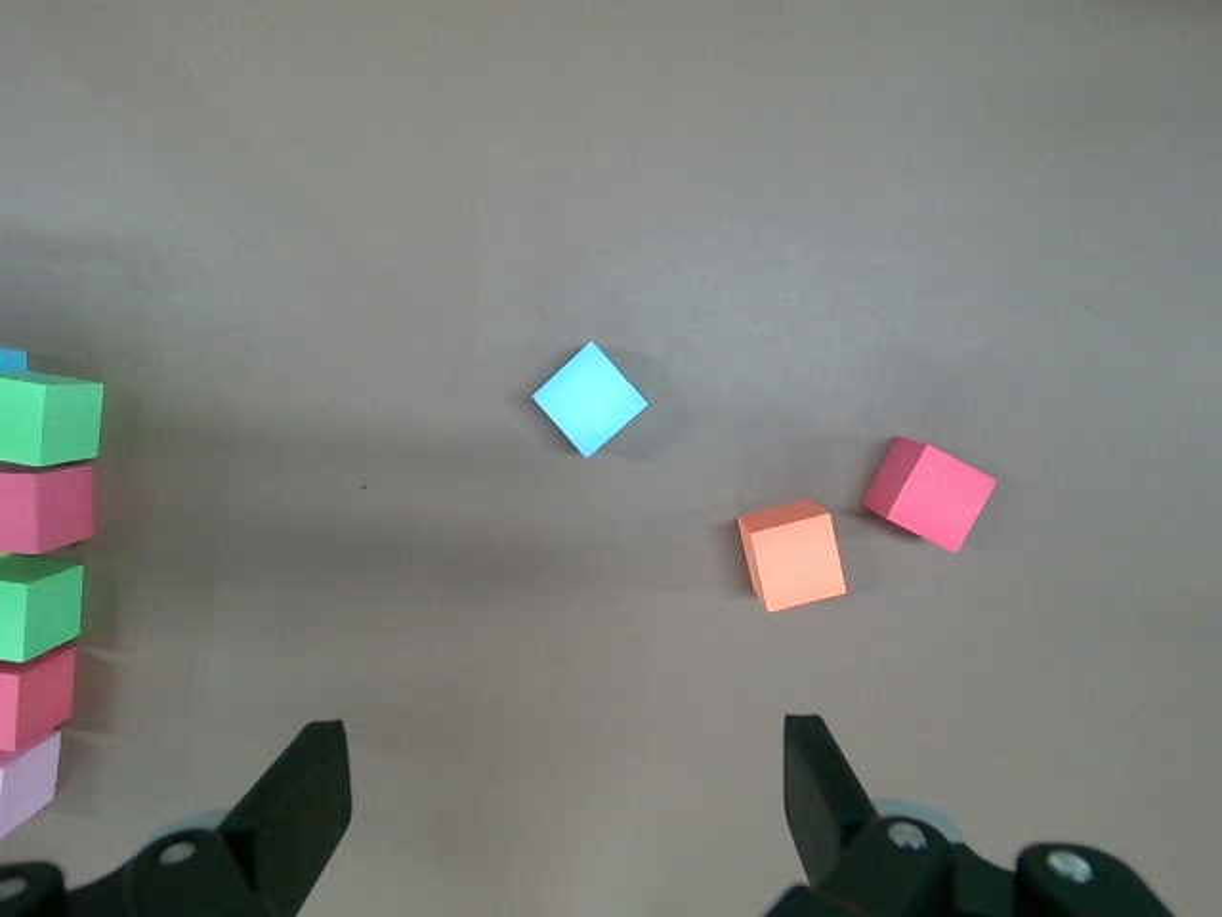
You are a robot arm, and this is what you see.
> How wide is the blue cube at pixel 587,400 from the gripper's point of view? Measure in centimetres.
5.7 centimetres
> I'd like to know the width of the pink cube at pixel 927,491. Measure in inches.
3.1 inches
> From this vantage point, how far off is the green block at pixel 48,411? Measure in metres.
0.527 metres
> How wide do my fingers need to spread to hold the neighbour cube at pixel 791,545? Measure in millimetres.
66 millimetres
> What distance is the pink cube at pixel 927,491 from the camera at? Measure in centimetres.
53.9 centimetres
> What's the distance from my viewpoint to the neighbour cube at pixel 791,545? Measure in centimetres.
53.9 centimetres
